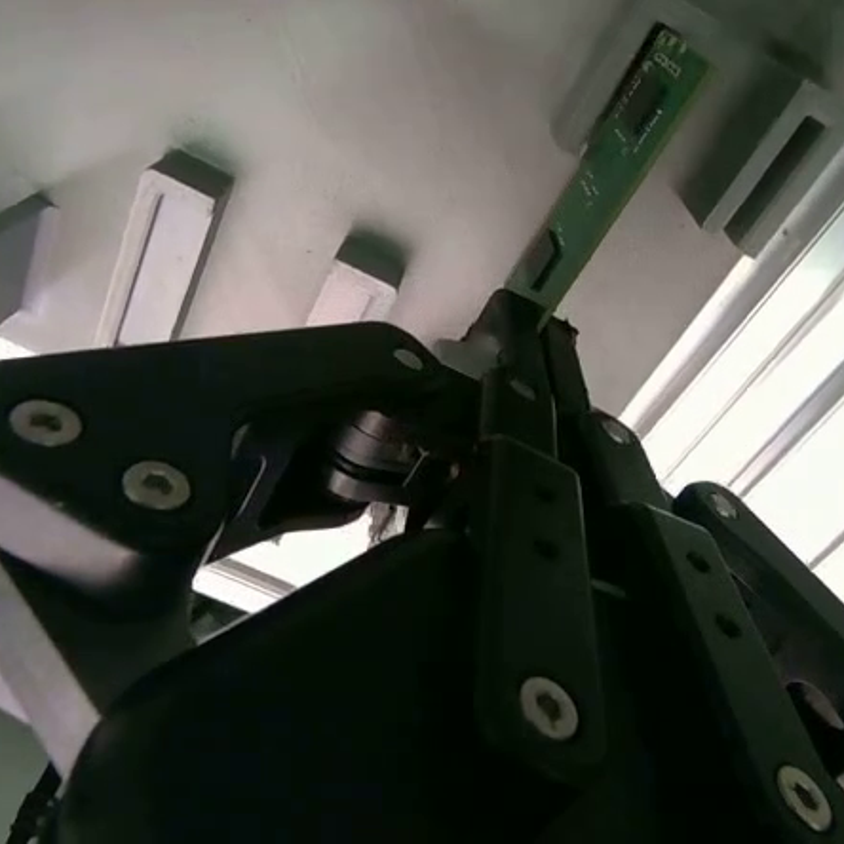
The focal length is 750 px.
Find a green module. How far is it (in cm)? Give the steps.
Location: (656, 92)
Edge pixels: (530, 298), (687, 44)
Size in pixels = √((687 - 530)² + (298 - 44)²) = 299 px
True size ≈ 5.7 cm
Depth = focal length × true size / size in pixels = 750 × 5.7 / 299 = 14.3 cm
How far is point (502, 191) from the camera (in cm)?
18.2
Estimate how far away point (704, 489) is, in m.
0.121
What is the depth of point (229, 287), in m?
0.198
